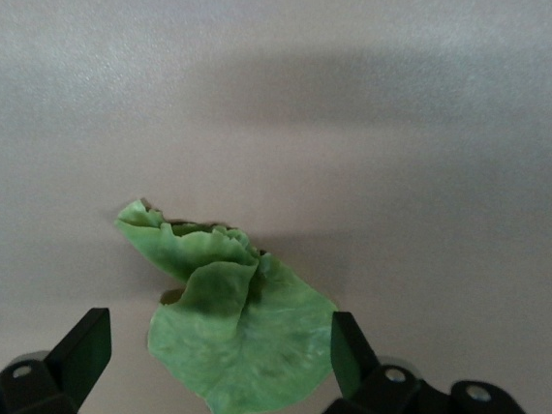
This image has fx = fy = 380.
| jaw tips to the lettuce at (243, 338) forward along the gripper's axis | 1.3 in |
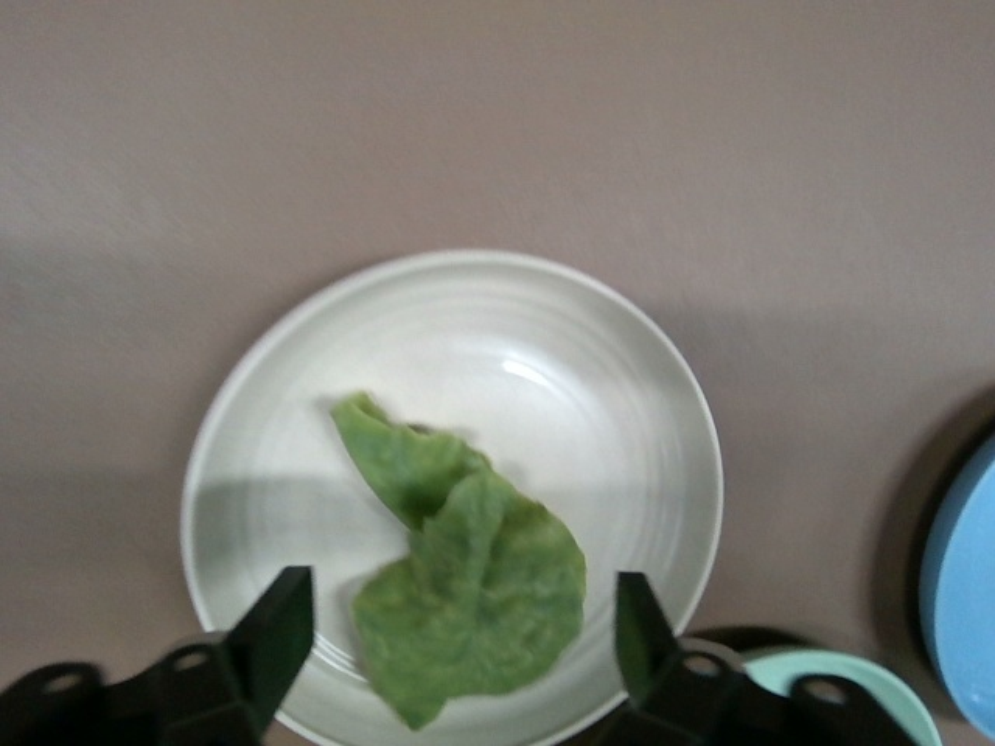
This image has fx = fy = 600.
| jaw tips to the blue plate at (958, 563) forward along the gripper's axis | 4.9 in |
